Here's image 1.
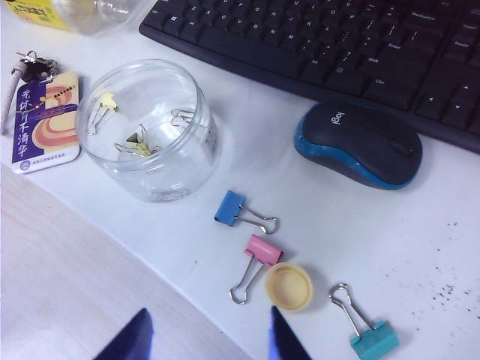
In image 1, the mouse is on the right.
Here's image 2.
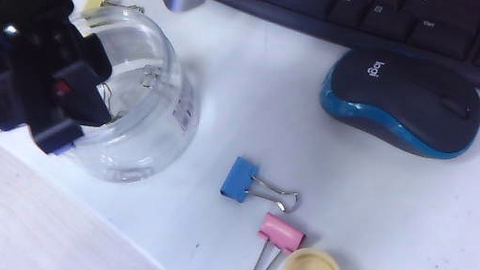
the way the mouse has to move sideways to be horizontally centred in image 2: left.
